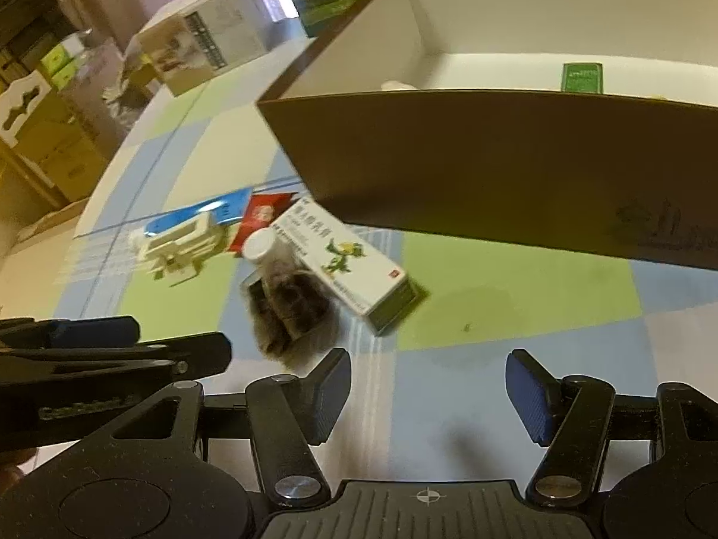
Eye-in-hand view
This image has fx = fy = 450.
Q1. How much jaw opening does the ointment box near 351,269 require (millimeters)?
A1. about 38 millimeters

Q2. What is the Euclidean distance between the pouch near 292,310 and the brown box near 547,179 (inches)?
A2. about 6.4 inches

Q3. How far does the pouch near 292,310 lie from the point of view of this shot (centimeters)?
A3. about 25.1 centimeters

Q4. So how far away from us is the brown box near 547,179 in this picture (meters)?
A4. about 0.230 meters

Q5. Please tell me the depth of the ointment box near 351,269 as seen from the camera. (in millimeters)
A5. about 278 millimeters

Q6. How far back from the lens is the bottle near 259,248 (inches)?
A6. about 11.2 inches

